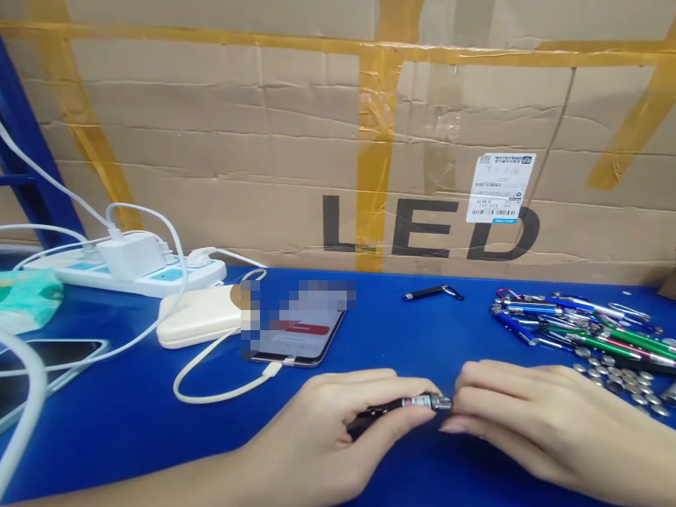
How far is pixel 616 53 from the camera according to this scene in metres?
0.246

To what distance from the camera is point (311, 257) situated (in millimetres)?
472

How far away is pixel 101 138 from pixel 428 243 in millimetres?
480

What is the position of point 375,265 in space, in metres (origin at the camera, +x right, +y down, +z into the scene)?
(0.065, 0.025, 0.457)

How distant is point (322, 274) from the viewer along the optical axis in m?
0.464

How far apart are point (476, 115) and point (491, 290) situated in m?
0.316

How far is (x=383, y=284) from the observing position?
42.8 cm

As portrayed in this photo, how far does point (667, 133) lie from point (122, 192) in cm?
74.2

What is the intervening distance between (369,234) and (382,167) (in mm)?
134

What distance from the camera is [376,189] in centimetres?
38.7

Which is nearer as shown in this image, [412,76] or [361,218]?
[412,76]

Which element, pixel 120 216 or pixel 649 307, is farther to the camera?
pixel 120 216

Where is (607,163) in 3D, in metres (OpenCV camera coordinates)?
(0.356, -0.156, 0.301)

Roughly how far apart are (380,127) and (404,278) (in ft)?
0.986

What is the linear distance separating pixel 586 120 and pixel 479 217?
200mm

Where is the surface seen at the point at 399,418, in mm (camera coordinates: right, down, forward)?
(35, 120, 158)

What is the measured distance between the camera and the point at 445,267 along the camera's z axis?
0.435 meters

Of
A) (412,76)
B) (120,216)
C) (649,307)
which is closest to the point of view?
(412,76)

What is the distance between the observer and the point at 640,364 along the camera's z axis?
23.0cm

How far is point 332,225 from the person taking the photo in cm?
43.6

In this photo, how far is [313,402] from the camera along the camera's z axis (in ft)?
0.510

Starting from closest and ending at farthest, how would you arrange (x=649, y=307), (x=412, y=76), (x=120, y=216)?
(x=412, y=76) → (x=649, y=307) → (x=120, y=216)
